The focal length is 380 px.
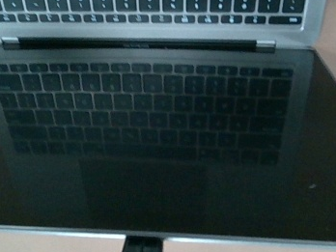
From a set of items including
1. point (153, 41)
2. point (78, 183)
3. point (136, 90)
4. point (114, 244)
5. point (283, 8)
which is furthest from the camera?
point (114, 244)

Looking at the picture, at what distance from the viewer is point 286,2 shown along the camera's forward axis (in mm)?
287

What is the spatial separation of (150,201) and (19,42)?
0.230 metres

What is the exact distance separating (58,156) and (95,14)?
0.157 metres

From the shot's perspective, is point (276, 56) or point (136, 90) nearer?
point (136, 90)

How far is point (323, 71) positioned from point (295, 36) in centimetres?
4.5

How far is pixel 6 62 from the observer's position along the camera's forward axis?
29.6 centimetres

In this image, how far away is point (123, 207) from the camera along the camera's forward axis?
15.8 cm

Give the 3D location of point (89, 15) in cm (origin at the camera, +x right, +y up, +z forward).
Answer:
(-6.5, 9.1, 30.5)

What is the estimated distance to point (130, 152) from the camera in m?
0.191

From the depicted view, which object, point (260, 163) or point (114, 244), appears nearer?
point (260, 163)

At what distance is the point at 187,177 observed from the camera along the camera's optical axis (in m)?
0.173

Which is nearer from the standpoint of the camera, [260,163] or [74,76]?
[260,163]

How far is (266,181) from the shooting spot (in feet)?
0.557

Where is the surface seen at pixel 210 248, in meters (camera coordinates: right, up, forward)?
(0.053, -0.150, 0.461)

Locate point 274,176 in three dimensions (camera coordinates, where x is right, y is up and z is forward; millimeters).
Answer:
(49, -23, 173)

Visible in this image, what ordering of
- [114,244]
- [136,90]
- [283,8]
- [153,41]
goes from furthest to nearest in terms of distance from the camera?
[114,244] > [153,41] > [283,8] > [136,90]

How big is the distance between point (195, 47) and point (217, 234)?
0.656 ft

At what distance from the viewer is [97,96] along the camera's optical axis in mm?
242

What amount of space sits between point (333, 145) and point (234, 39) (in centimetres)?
14.5

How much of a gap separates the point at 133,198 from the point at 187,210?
2.4cm

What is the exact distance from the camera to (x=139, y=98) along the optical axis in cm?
24.0

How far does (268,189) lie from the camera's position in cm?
16.5
